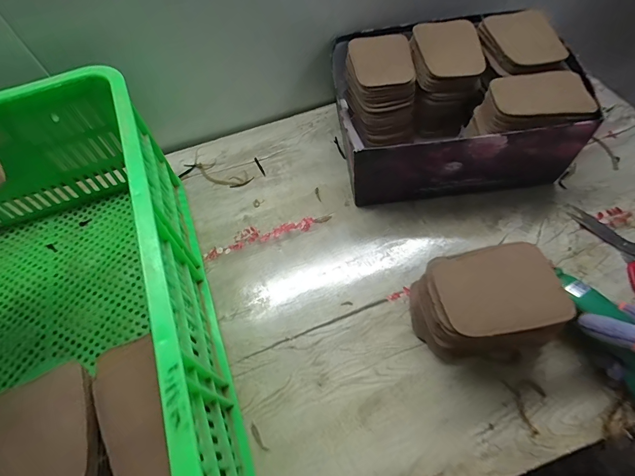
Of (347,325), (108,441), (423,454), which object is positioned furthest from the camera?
(347,325)

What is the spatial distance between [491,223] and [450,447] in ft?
0.98

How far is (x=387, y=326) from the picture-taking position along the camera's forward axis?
0.45 metres

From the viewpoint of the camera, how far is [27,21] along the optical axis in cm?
67.1

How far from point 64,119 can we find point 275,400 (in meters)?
0.45

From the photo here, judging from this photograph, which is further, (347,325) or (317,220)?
(317,220)

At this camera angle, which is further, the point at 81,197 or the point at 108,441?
the point at 81,197

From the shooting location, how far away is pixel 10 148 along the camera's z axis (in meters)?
0.48

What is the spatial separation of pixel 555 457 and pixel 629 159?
0.45 meters

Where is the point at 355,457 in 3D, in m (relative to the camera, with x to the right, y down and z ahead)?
(0.041, 0.235, 0.383)

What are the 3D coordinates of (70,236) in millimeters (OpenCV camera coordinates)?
(-384, -2, 558)

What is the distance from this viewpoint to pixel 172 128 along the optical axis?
0.81 meters

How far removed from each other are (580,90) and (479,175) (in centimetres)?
15.9

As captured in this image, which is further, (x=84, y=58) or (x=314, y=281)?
(x=84, y=58)

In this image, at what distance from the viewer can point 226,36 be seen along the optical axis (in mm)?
683

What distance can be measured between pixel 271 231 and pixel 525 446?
40.2 centimetres

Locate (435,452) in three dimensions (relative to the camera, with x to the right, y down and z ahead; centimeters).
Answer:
(12.6, 22.9, 38.1)

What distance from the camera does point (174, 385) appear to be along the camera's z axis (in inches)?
9.39

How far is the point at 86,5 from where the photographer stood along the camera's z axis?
68.0cm

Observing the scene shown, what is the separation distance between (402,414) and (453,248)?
23.0cm

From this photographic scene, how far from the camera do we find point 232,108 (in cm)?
77.2

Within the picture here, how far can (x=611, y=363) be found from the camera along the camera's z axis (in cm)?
37.8

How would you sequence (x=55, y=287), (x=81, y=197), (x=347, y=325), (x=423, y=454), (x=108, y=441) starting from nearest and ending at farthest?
1. (x=108, y=441)
2. (x=423, y=454)
3. (x=347, y=325)
4. (x=55, y=287)
5. (x=81, y=197)
